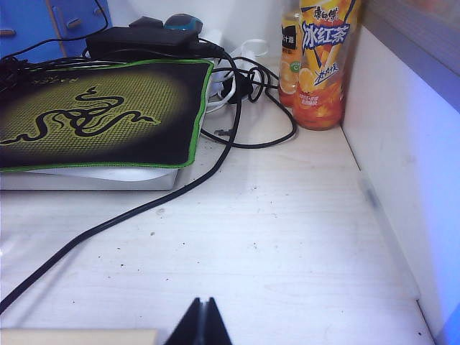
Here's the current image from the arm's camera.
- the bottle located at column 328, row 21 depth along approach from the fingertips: 330mm.
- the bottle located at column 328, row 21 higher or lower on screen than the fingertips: Higher.
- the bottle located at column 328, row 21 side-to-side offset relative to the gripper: Right by 104mm.
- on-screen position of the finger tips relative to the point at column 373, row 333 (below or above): Above.
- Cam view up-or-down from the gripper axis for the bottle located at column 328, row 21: Up.
